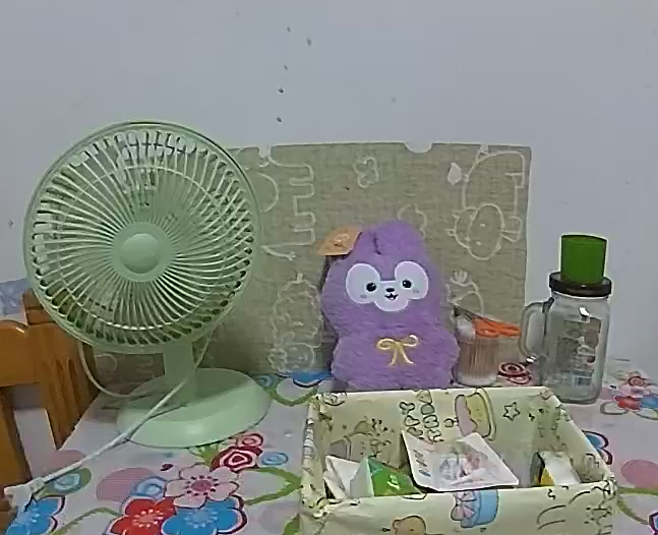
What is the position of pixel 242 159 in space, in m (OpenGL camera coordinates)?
(-0.104, 0.133, -0.749)

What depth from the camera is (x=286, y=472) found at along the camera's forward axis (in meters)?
0.56

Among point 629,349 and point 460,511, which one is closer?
point 460,511

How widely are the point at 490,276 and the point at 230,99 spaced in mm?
392

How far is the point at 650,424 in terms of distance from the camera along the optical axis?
0.61 meters

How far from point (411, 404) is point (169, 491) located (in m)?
0.24

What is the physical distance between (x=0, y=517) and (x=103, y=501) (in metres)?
0.43

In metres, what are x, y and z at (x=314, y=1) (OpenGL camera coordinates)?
(-0.020, 0.324, -0.708)

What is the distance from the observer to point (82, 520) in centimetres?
48.7

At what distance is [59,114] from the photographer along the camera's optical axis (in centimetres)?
72.1

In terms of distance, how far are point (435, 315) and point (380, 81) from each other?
0.947ft

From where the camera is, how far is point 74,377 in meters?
0.75

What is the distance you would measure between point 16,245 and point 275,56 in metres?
0.40

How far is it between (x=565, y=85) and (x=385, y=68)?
0.23 metres

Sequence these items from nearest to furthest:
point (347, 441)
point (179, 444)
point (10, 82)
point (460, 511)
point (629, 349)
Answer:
point (460, 511) < point (347, 441) < point (179, 444) < point (10, 82) < point (629, 349)

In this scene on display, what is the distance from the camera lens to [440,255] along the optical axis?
0.78 meters

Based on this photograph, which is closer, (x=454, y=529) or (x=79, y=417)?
(x=454, y=529)

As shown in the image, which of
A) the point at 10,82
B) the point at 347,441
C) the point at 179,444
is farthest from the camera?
the point at 10,82

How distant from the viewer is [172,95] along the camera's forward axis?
2.381 ft

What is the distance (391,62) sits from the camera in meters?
0.73

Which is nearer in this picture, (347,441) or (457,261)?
(347,441)

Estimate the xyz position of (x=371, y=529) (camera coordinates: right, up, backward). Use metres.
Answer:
(0.024, -0.150, -0.337)

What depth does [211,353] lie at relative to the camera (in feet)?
2.62
